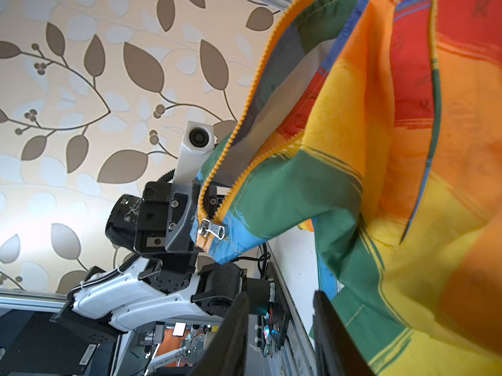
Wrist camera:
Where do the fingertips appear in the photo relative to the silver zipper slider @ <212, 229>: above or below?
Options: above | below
below
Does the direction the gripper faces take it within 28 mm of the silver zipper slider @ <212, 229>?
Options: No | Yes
No
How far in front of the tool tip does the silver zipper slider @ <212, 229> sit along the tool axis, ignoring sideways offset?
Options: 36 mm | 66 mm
66 mm
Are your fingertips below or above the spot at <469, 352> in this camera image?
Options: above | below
above
